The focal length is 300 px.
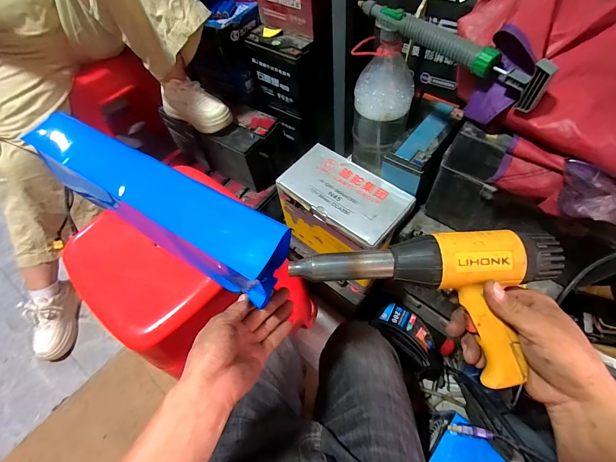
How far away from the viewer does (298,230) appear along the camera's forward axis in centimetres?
73.3

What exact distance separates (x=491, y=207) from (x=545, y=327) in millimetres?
244

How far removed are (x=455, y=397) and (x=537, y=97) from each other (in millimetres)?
707

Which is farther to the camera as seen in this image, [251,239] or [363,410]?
[363,410]

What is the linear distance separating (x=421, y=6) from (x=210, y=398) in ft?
2.096

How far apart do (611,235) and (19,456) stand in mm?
1316

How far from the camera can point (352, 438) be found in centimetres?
47.6

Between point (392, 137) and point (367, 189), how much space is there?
0.365ft

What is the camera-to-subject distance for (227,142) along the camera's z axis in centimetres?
84.0

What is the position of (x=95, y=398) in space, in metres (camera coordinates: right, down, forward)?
(-0.596, 0.470, 0.833)

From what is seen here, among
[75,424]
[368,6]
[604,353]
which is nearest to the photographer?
[368,6]

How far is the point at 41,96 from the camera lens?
0.749 metres

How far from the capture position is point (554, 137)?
350mm

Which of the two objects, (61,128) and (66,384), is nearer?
(61,128)

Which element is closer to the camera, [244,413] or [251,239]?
[251,239]

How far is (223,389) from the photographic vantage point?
1.061 feet

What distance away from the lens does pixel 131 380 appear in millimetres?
876

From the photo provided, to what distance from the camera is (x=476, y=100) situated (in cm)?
39.5

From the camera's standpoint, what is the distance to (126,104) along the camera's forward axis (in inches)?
51.24

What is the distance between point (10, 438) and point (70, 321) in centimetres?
30.0

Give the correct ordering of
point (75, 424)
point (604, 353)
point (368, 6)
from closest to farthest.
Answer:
point (368, 6) < point (604, 353) < point (75, 424)

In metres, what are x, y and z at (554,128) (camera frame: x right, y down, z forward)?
(0.288, -0.120, 0.348)

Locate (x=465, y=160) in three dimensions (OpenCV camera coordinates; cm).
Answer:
(23.2, -10.4, 43.8)
